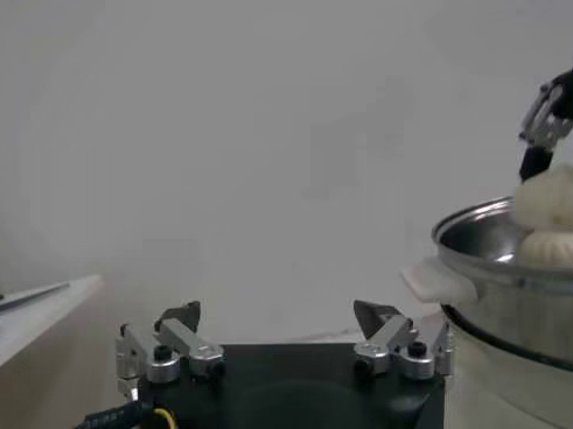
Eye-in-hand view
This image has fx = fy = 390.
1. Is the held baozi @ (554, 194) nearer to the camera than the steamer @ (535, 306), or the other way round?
steamer
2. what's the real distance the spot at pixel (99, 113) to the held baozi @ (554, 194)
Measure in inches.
26.3
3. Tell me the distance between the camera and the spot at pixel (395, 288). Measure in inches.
27.6
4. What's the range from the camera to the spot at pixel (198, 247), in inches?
27.2
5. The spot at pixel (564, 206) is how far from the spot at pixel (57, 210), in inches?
29.5
